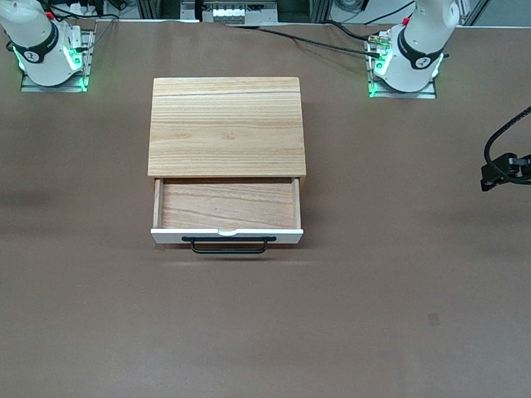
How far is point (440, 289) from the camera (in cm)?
107.4
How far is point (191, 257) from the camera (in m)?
1.102
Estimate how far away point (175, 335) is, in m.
1.038
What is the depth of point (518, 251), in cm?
110.6
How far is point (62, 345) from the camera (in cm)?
102.8
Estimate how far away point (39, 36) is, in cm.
112.1
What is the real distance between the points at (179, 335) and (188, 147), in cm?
44.7
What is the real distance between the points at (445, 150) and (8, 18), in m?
1.186
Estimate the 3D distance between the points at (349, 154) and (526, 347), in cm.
64.1
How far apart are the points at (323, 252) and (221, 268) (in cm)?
26.6
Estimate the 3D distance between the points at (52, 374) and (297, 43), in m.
1.151
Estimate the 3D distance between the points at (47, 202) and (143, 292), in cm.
36.6
